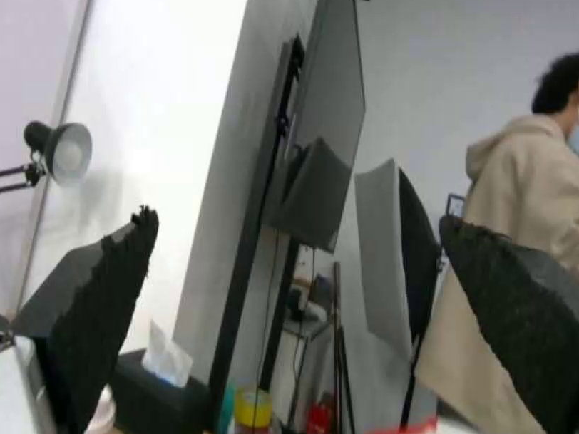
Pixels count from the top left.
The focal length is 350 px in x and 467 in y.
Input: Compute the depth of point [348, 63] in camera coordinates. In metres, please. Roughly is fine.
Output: 1.10 metres
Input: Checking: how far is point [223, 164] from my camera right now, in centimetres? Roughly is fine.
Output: 93 centimetres
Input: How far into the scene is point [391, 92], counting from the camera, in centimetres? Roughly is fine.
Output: 284 centimetres
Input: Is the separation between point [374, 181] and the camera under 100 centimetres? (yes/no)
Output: no
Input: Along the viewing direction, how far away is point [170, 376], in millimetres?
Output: 709 millimetres
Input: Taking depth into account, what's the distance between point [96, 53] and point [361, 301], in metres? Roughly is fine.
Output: 2.30 metres
